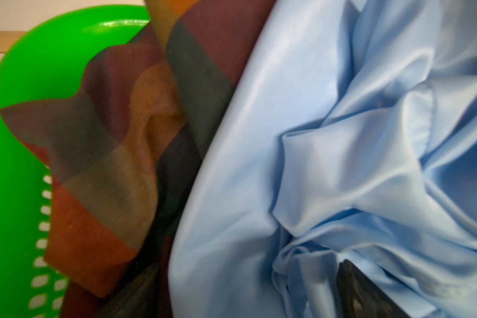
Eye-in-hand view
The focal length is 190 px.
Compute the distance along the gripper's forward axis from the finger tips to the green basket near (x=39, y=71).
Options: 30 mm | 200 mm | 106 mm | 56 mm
56 mm
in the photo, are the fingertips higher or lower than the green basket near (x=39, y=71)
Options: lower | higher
lower
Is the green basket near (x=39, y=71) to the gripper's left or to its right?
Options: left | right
left
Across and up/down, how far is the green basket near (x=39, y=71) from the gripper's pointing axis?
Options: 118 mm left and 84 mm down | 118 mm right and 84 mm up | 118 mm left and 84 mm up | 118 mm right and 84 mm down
118 mm left and 84 mm up
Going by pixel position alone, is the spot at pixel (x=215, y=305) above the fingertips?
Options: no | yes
no
